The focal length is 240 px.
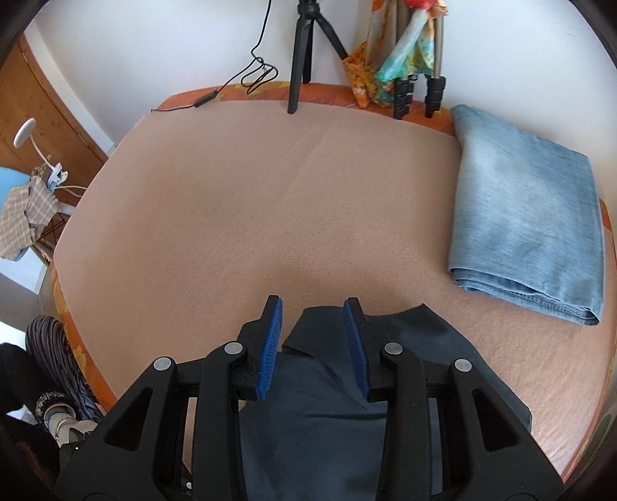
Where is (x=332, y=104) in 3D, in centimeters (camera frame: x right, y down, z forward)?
(3.6, -22.2, 33.1)

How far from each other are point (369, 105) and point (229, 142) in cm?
22.3

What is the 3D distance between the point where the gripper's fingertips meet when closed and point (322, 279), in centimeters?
8.8

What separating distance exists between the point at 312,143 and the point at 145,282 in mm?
283

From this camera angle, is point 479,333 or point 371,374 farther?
point 479,333

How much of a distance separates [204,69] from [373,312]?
0.601m

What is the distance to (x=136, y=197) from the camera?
322 millimetres

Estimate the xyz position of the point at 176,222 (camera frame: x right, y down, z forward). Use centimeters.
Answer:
(-17.5, -2.9, 27.8)

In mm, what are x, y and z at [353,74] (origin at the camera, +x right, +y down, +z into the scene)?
(61, -243, 272)

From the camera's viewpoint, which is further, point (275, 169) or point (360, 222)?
point (275, 169)

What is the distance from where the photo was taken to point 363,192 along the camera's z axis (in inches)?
9.77

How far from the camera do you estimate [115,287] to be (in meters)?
0.255

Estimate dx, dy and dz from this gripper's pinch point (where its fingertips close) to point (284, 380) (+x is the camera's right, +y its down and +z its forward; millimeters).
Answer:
(-20, 64, 26)

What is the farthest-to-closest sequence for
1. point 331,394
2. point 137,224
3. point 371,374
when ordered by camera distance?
point 137,224 → point 331,394 → point 371,374

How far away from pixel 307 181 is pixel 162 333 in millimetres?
241

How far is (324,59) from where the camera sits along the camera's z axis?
31.1 cm

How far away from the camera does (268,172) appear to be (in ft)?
0.930

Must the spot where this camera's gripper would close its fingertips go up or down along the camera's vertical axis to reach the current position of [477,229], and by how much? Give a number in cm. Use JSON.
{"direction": "up", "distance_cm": 5.0}

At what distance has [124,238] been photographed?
0.953 feet

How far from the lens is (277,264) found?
0.230m

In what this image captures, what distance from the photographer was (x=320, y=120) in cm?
31.1

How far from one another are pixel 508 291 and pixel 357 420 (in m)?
0.171

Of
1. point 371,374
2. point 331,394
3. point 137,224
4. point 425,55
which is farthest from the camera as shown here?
point 137,224

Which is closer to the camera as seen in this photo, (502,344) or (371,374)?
(371,374)

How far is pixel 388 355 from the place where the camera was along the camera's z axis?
0.072 m

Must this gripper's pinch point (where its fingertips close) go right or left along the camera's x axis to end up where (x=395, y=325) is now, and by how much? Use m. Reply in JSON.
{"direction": "right", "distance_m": 0.064}
